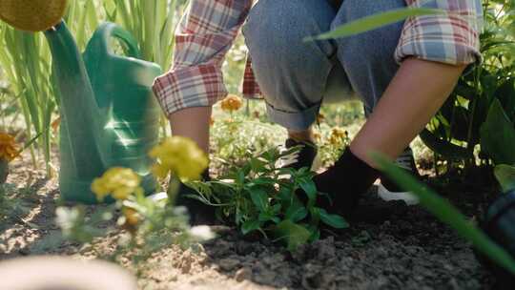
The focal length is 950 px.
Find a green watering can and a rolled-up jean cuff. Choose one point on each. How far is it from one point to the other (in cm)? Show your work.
Green watering can: at (102, 110), depth ≈ 199.6 cm
Rolled-up jean cuff: at (294, 117), depth ≈ 218.6 cm
Difference across the image ≈ 41.1 cm
Depth difference = 218.6 − 199.6 = 19.0 cm
Straight-line distance = √(difference across the image² + depth difference²) = √(41.1² + 19.0²) = 45.3 cm
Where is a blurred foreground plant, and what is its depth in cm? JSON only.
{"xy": [139, 208], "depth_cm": 139.1}
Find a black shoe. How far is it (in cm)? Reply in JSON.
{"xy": [393, 188], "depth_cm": 202.7}
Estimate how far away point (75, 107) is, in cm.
189.9
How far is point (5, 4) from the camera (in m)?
1.710
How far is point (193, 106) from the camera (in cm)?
190.2
